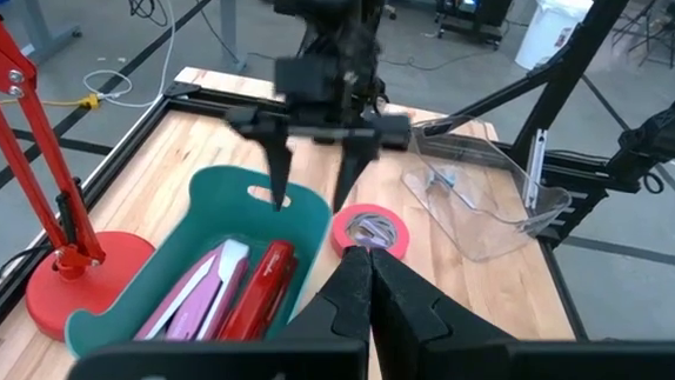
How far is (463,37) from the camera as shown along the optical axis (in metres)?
4.043

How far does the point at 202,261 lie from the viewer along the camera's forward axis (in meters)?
0.479

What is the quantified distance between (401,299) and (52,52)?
10.639ft

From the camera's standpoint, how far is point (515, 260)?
2.042 ft

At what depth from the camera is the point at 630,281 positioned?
1.822 m

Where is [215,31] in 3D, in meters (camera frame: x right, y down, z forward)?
(-0.966, -1.258, 3.040)

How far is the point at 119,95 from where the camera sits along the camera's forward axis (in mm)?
2270

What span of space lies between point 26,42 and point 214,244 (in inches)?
114.59

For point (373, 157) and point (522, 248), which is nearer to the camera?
point (373, 157)

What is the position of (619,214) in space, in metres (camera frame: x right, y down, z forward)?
(1.654, 0.146, 2.217)

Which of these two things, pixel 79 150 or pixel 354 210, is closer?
pixel 354 210

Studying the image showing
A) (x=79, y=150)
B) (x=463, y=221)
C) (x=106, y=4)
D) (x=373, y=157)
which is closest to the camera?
(x=373, y=157)

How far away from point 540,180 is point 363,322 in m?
0.855

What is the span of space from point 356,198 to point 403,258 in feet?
0.466

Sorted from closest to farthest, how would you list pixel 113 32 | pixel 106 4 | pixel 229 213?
pixel 229 213
pixel 113 32
pixel 106 4

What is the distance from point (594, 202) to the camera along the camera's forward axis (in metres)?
0.841

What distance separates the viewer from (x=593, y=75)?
376.1cm

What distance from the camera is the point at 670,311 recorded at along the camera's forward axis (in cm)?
172.3

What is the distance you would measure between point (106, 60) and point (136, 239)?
2.579 m

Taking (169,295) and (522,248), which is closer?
(169,295)

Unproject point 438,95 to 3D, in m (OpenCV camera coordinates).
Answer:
(0.778, -0.727, 2.970)

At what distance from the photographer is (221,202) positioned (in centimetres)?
51.6

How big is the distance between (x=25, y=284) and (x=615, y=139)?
11.435ft
